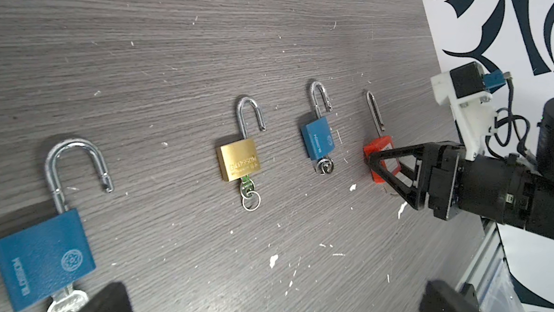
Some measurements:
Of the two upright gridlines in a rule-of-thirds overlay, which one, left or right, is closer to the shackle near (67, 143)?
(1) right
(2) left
(2) left
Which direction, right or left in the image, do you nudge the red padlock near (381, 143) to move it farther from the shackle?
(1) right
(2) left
(1) right
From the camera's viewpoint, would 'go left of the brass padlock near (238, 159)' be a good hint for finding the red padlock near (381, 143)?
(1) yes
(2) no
(2) no
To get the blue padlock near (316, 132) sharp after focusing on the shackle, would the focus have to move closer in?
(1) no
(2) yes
(1) no
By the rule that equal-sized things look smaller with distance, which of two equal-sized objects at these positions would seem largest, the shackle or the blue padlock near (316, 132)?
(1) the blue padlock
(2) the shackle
(2) the shackle
